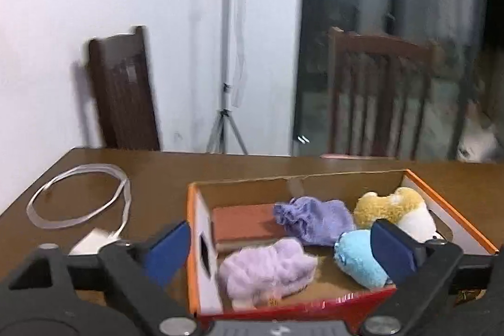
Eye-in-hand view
Question: Of two statements, 'the fluffy blue plush toy at (354,258) is left of the centre' and 'the fluffy blue plush toy at (354,258) is right of the centre', which is false, the second or the first?
Answer: The first

Question: Of the two sideways gaps around the fluffy blue plush toy at (354,258), is the gap to the left border the larger one?
Answer: Yes

